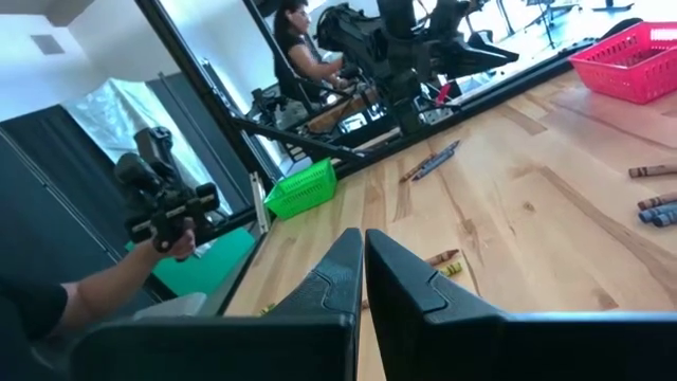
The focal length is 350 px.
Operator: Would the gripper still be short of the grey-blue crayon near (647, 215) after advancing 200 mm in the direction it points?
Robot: no
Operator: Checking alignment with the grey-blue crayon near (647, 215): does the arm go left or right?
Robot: right
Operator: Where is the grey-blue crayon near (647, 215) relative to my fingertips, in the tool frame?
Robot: right: 246 mm; down: 65 mm; forward: 165 mm
